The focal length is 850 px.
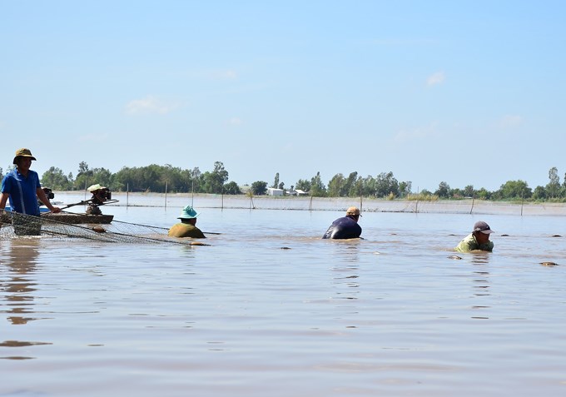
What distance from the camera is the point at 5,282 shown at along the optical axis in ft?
27.6

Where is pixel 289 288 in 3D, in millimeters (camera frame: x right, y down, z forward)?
(65, 936, 8805)

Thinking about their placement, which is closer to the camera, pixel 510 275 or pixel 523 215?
pixel 510 275

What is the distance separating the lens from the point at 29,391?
4.02 metres

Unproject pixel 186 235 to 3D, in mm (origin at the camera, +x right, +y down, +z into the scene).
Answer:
(-1910, 721, 16656)

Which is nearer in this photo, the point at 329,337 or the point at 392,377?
the point at 392,377

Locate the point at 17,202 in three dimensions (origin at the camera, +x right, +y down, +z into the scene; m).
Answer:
(-4.08, 0.06, 13.02)

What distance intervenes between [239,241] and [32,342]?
13081mm

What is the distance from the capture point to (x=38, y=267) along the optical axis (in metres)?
10.2

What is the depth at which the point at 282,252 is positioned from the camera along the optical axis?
1479 cm

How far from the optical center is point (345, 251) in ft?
49.2

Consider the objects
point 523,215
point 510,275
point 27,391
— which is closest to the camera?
point 27,391

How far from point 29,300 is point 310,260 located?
614 centimetres

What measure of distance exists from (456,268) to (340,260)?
185cm

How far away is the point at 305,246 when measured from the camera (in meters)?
16.5

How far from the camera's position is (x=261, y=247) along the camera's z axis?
53.5ft

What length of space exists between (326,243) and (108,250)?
5169 millimetres

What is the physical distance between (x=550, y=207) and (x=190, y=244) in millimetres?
65043

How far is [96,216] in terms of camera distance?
67.7 ft

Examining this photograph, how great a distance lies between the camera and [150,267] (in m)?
10.8

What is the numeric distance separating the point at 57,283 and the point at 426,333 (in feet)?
13.8

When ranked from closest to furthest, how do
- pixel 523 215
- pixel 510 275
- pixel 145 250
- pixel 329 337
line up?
pixel 329 337
pixel 510 275
pixel 145 250
pixel 523 215

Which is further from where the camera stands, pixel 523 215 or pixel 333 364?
pixel 523 215
